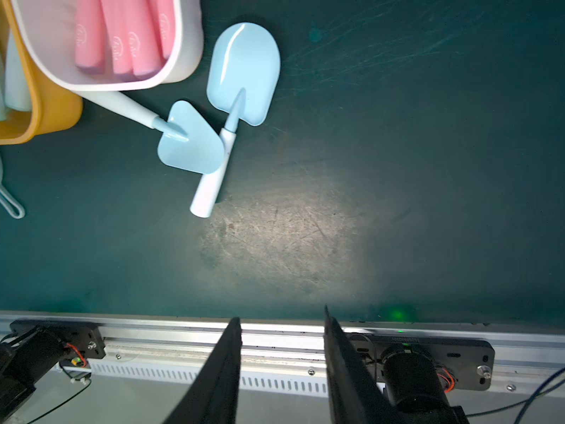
### Give the depth of point (110,337) relative to the camera. In cm, please.
42.6 centimeters

### Please estimate how far point (73,180) lies from point (78,39). In cm, please.
18.1 centimeters

### Which has the lower depth value, point (320,307) or point (292,129)?
point (292,129)

### Guess how far point (16,116) is from the lens. In cm, please.
27.6 centimeters

### what depth is point (78,39) at
In cm, please.
23.1 centimeters

### Which is nearer to us in this shot, point (551,219) or point (73,180)?
point (551,219)

